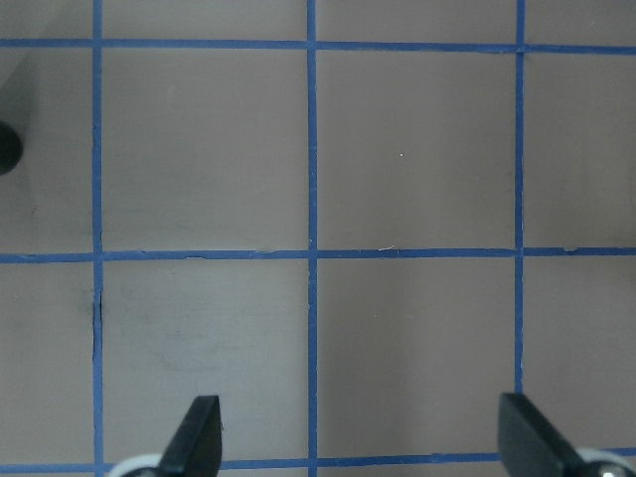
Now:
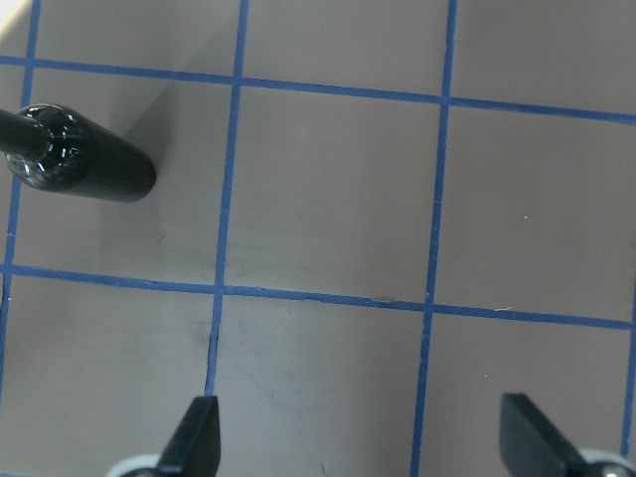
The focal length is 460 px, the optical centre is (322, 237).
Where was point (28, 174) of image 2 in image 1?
out of view
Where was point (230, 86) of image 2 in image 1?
[90, 49]
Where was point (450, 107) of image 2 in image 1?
[317, 51]
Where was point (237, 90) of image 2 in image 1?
[98, 53]
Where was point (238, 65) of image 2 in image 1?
[97, 26]
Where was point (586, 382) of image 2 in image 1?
[476, 312]
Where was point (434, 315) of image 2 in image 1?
[319, 261]
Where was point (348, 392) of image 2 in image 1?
[239, 346]
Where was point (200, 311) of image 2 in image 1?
[80, 280]
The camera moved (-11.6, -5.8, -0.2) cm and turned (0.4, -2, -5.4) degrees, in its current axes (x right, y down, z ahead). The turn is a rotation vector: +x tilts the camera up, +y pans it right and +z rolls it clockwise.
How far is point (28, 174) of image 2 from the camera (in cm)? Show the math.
Same point in image 1: out of view, so can't triangulate
Depth by eye ≈ 35.5 cm
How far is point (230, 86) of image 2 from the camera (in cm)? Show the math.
Same point in image 1: (90, 49)
Lens distortion: small
With the camera's turn undone = (90, 49) rotated by (-0.4, 2, 5.4) degrees = (128, 36)
Disparity in x = 128 - 230 = -102 px
Pixels from centre = 128 - 322 = -194 px
Depth = (focal length * move right - pixels from centre * move ahead) / disparity = (460 * (-11.6) - (-194) * (-0.2)) / (-102) = (-5336 - 38.8) / (-102) = -5374.8 / (-102) = 52.7 cm
